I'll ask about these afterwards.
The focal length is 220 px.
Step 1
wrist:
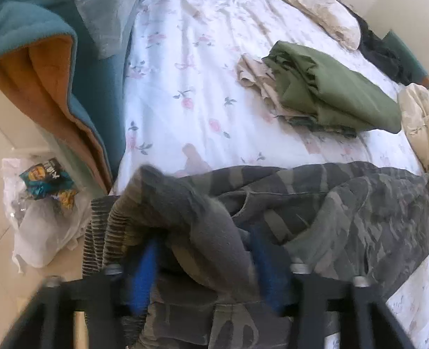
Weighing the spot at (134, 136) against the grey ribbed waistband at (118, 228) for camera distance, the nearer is the grey ribbed waistband at (118, 228).
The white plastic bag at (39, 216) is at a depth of 43.1 cm.
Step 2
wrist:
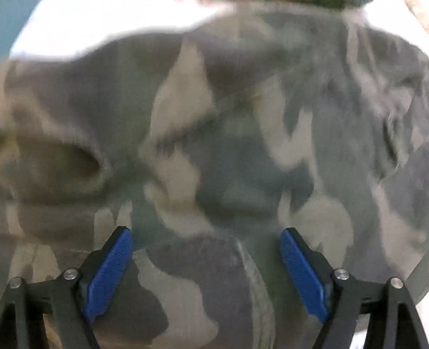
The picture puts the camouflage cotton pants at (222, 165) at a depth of 11.9 cm.
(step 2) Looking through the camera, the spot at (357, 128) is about 13.8 cm away.
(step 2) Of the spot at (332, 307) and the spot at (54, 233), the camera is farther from the spot at (54, 233).
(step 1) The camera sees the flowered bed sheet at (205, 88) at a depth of 28.2 cm.
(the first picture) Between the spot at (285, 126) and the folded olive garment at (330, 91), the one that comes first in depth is the folded olive garment at (330, 91).
